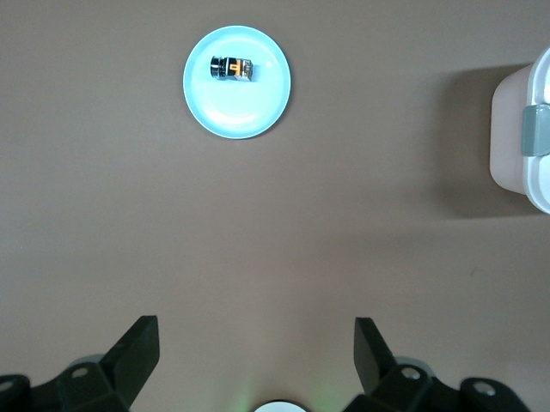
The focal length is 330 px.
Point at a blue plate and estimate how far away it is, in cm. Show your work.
Location: (235, 109)
Endpoints: (236, 26), (236, 138)
Apparent size = 138 - 26 = 112 px
True size ≈ 18.6 cm
Depth = focal length · true size / apparent size = 330 · 18.6 / 112 = 54.8 cm
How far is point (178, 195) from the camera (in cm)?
62.5
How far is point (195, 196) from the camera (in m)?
0.624
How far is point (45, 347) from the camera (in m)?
0.701
